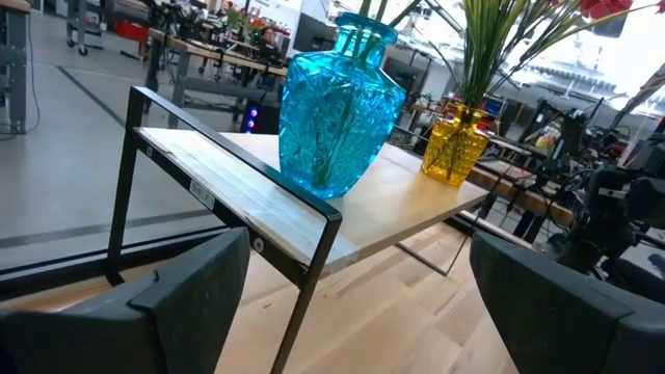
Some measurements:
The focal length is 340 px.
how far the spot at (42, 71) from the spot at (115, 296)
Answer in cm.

475.3 cm

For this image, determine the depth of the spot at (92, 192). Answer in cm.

193.2 cm

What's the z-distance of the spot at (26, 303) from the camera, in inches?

10.3 in

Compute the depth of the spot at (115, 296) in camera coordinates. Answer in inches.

2.5 in

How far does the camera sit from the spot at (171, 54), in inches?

130.1 in

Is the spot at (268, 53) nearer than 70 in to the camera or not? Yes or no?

no

